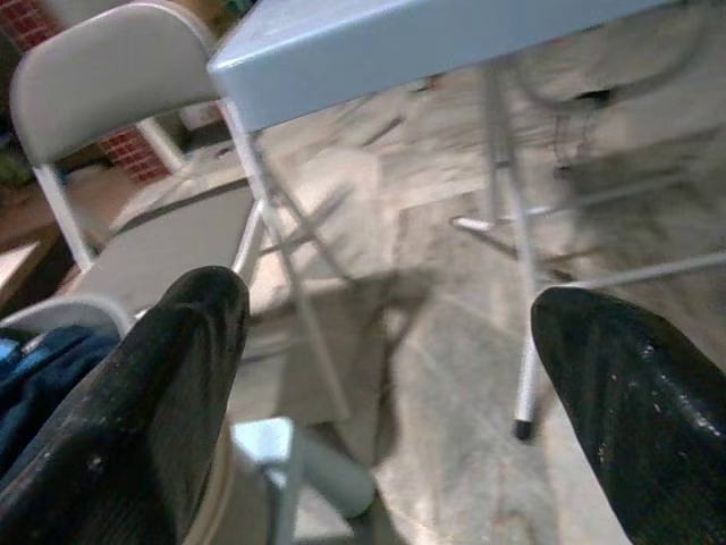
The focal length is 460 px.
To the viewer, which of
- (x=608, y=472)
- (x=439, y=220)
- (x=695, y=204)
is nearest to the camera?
(x=608, y=472)

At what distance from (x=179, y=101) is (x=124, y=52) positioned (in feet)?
0.411

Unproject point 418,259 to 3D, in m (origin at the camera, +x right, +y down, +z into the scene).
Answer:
(0.134, -0.037, 1.220)

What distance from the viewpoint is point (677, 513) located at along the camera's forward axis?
63mm

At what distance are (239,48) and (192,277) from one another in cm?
22.5

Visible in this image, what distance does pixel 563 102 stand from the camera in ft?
2.542

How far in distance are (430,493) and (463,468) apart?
0.074 meters

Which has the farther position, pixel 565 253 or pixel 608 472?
pixel 565 253

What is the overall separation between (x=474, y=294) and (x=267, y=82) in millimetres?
882

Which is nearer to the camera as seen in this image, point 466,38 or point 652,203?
point 466,38

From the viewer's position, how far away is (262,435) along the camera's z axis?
2.195 ft

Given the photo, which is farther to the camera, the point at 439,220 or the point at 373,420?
the point at 439,220

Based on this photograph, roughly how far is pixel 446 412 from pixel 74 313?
677 mm

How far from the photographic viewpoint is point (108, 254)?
0.932 meters

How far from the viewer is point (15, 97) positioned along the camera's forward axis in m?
0.871

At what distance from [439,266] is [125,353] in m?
1.135

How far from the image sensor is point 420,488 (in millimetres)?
837

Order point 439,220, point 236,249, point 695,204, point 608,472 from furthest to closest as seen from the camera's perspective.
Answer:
point 439,220 → point 695,204 → point 236,249 → point 608,472

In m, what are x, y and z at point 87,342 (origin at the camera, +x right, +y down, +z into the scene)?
(-0.238, 0.058, 0.390)

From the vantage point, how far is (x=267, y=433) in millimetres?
669

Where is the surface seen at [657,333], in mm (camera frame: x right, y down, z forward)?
(45, 9, 70)

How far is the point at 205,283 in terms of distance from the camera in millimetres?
88

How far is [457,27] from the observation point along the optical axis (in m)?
0.245
